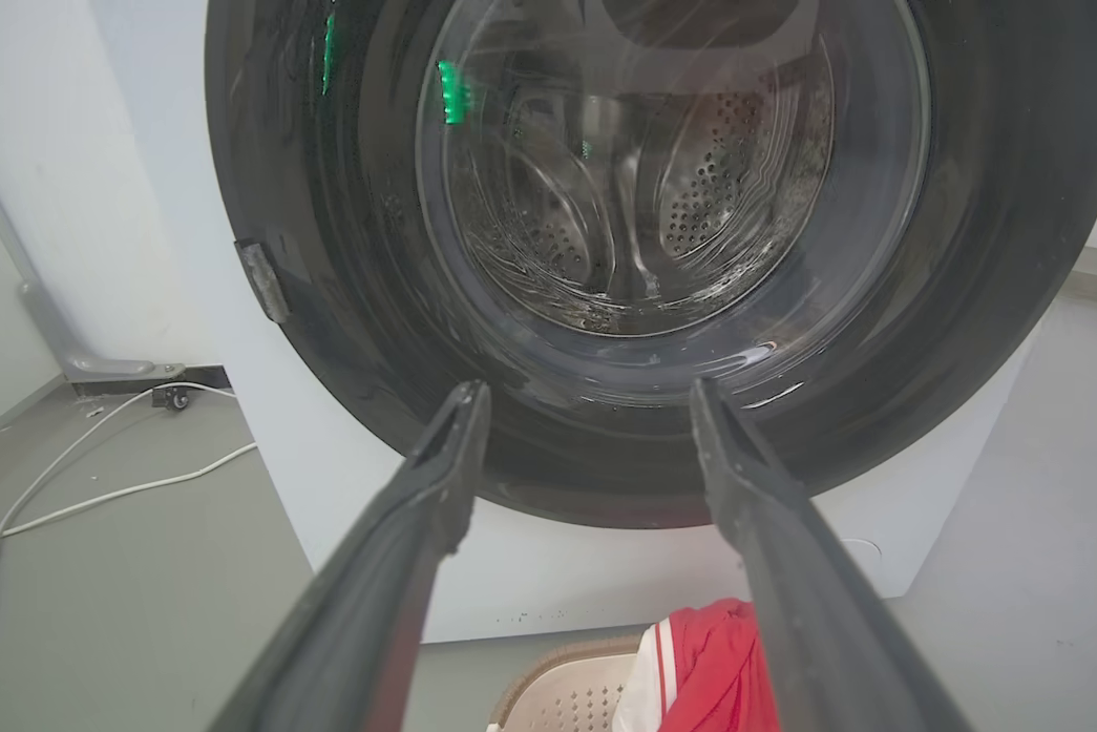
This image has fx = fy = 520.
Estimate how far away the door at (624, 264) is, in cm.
30.7
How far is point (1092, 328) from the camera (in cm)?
115.2
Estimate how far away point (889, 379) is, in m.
0.354
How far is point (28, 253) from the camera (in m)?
0.842
